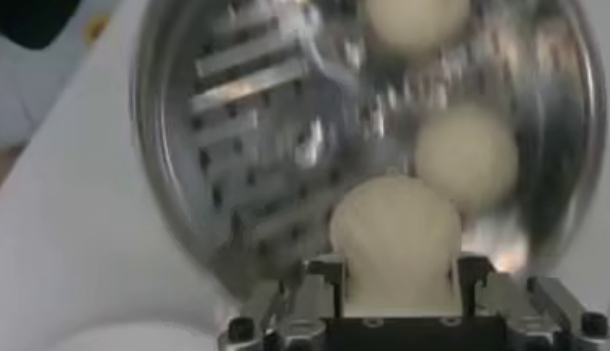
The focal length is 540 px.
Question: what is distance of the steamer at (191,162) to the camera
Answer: It's 14.5 in away.

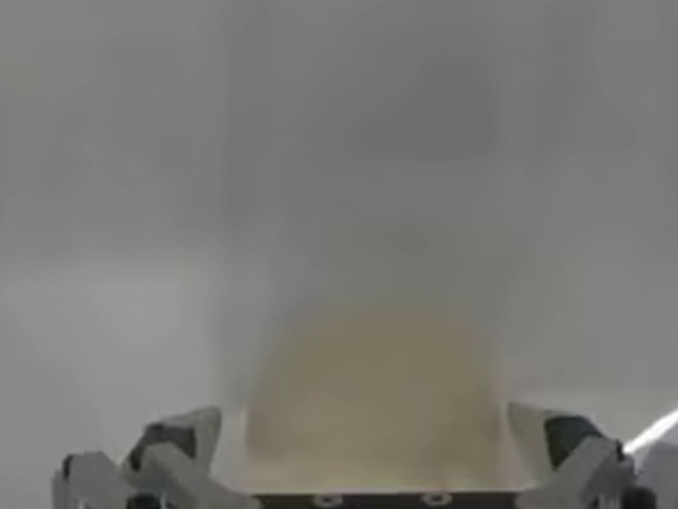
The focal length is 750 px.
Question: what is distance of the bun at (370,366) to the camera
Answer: It's 9.4 in away.

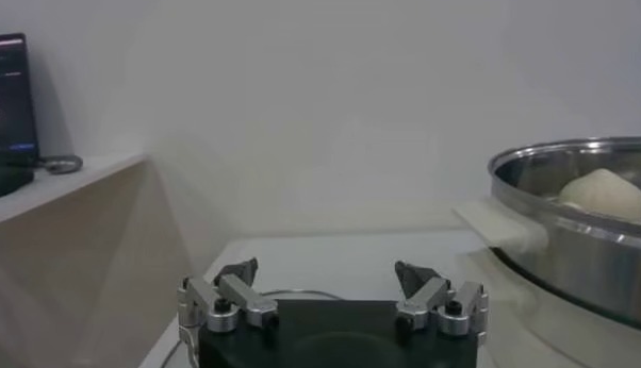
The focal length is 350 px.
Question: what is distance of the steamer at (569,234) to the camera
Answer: It's 9.7 in away.

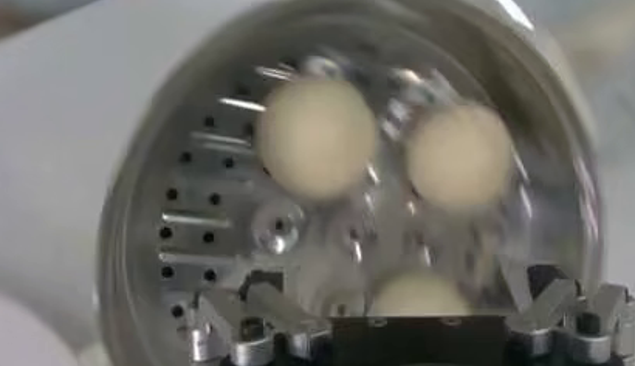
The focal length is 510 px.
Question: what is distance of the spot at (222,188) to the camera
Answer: It's 12.5 in away.

